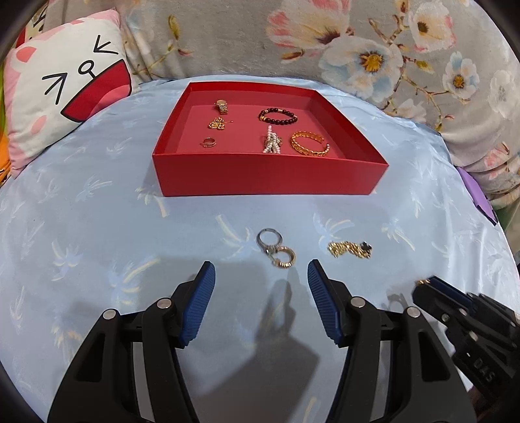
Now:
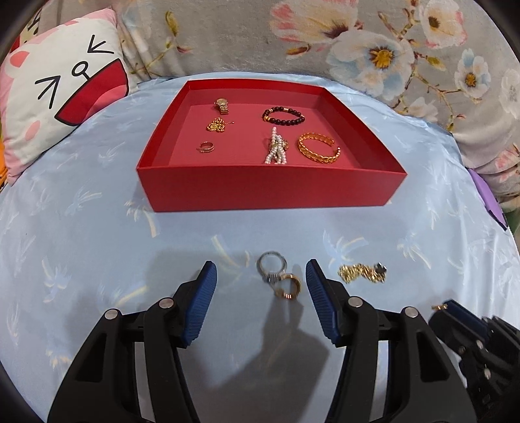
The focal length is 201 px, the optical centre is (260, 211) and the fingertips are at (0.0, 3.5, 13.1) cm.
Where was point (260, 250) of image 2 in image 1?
[259, 227]
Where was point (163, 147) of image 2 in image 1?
[172, 140]
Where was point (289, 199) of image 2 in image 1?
[283, 187]
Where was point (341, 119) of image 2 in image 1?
[330, 119]
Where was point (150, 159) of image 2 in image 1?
[163, 148]
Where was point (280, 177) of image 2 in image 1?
[276, 165]
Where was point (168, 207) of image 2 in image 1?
[177, 192]
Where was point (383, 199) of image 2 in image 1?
[368, 189]
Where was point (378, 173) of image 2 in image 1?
[362, 164]
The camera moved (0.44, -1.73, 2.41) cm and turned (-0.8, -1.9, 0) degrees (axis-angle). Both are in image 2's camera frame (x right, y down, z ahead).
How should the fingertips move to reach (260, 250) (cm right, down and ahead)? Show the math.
Same point in image 1: (259, 227)
Lens distortion: small
With the camera's turn undone = (259, 227) rotated by (0.8, 1.9, 0) degrees = (266, 224)
Disparity in y = 224 - 250 = -26 px
Pixels from centre = 224 - 211 = 13 px
Depth = (focal length × move down - pixels from centre × move ahead) / disparity = (201 × (-1.73) - 13 × 2.41) / (-26) = (-347.73 - 31.33) / (-26) = -379.06 / (-26) = 14.6 cm
Right of the camera = (x - centre x) × depth / focal length = (260 - 260) × 14.6 / 201 = 0.0 cm
Down from the camera = (y - centre y) × depth / focal length = (250 - 211) × 14.6 / 201 = 2.8 cm
Offset = (right, down, depth) - fingertips = (0.0, 2.8, 14.6) - (0.0, 3.5, 13.1) = (0.0, -0.7, 1.5) cm
Would the fingertips close on that exact spot? no
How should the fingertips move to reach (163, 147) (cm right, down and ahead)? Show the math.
Same point in image 1: (172, 140)
Lens distortion: too large to triangulate
Depth by eye ≈ 17.6 cm
Right of the camera ≈ -9.6 cm
Down from the camera ≈ -6.3 cm
Offset = (right, down, depth) - fingertips = (-9.6, -6.3, 17.6) - (0.0, 3.5, 13.1) = (-9.6, -9.8, 4.5) cm
Would the fingertips close on that exact spot? no
